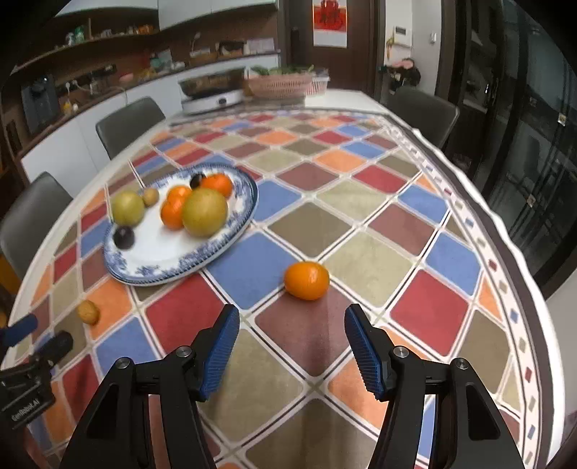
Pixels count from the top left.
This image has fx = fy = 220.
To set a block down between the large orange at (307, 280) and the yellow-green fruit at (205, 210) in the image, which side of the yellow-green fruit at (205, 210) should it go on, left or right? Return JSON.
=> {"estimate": "right"}
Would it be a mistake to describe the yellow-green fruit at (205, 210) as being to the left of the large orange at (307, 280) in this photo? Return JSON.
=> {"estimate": "no"}
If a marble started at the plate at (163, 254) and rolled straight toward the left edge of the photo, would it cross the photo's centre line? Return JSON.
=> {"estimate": "no"}
